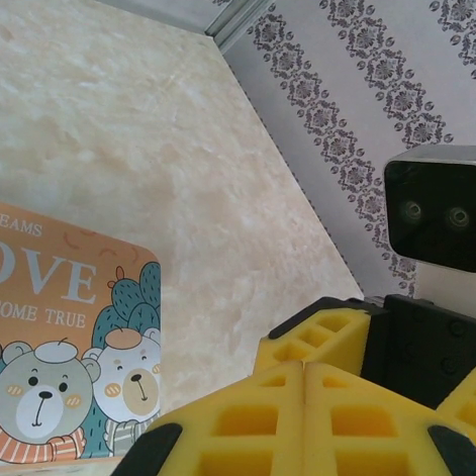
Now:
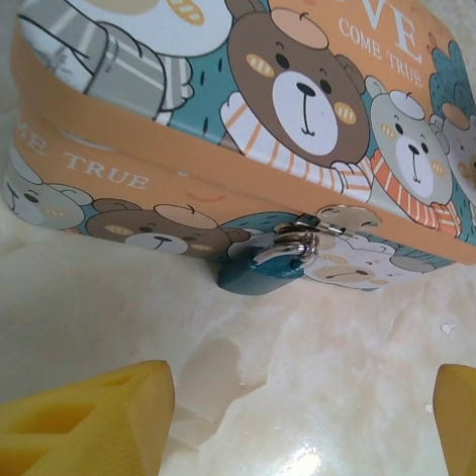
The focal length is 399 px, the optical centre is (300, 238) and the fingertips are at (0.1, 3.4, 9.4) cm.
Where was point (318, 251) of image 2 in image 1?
out of view
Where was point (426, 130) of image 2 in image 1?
[74, 368]
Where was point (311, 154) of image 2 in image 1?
out of view
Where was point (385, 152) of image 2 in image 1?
[1, 412]
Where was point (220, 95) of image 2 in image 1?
out of view
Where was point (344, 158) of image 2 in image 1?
out of view
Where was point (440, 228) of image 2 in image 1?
[54, 459]
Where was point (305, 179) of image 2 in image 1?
out of view
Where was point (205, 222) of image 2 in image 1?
out of view
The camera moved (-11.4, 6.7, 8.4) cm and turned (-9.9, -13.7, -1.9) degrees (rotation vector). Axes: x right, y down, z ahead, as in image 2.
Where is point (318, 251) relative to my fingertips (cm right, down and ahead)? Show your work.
Same point in image 1: out of view, so can't triangulate
Estimated depth ≈ 14.6 cm
Right of the camera = (x − centre x) × depth ÷ focal length = (318 − 300) × 14.6 ÷ 399 = 0.7 cm
Down from the camera = (y − centre y) × depth ÷ focal length = (251 − 238) × 14.6 ÷ 399 = 0.5 cm
From the fingertips = (right, down, depth) − fingertips = (0.7, 0.5, 14.6) − (0.1, 3.4, 9.4) = (0.6, -2.9, 5.2) cm
Would closing now pinch that exact spot? no
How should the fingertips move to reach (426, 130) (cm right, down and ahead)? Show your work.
Same point in image 1: (74, 368)
Lens distortion: small
Without the rotation = (74, 368) rotated by (9.9, 13.7, 1.9) degrees = (190, 281)
Shift in x = 190 − 426 = -236 px
Pixels from centre = 190 − 300 = -110 px
Depth = (focal length × move right − pixels from centre × move ahead) ÷ shift = (399 × (-11.4) − (-110) × 8.4) ÷ (-236) = (-4548.6 − (-924)) ÷ (-236) = -3624.6 ÷ (-236) = 15.4 cm
Right of the camera = (x − centre x) × depth ÷ focal length = (426 − 300) × 15.4 ÷ 399 = 4.9 cm
Down from the camera = (y − centre y) × depth ÷ focal length = (130 − 238) × 15.4 ÷ 399 = -4.2 cm
From the fingertips = (right, down, depth) − fingertips = (4.9, -4.2, 15.4) − (0.1, 3.4, 9.4) = (4.8, -7.6, 6.0) cm
Would closing now pinch that exact spot? no
